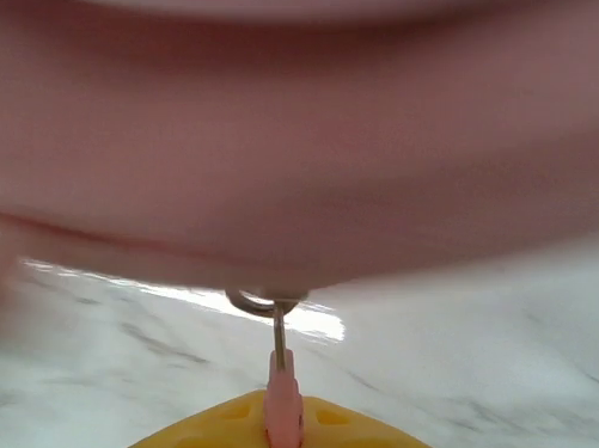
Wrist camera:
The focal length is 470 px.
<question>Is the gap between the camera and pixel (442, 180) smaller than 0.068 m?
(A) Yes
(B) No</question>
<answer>(B) No</answer>
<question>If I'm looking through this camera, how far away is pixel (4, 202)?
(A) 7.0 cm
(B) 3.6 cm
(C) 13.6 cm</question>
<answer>(C) 13.6 cm</answer>
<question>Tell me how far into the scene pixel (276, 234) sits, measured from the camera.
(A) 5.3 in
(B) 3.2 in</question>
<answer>(A) 5.3 in</answer>
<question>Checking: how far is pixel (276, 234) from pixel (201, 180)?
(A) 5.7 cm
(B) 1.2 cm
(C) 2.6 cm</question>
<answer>(C) 2.6 cm</answer>
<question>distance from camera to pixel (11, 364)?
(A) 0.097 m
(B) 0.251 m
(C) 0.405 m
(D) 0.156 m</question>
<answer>(D) 0.156 m</answer>
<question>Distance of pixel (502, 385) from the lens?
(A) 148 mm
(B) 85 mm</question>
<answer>(A) 148 mm</answer>
